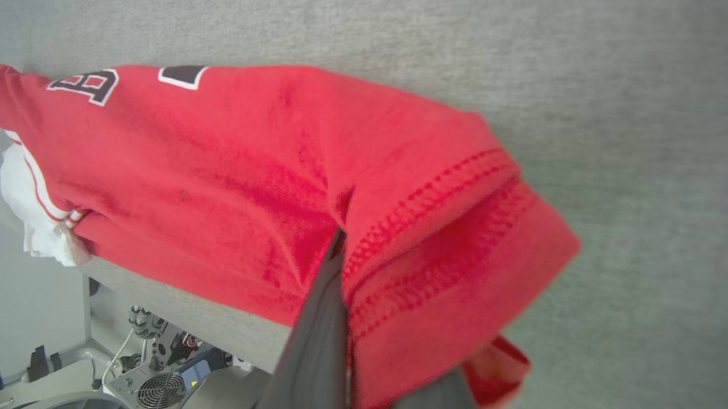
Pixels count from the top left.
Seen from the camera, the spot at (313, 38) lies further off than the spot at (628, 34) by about 40 millimetres.
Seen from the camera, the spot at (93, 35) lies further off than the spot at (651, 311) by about 99 millimetres.
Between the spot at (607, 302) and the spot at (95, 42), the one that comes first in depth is the spot at (607, 302).
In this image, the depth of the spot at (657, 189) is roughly 85 millimetres.
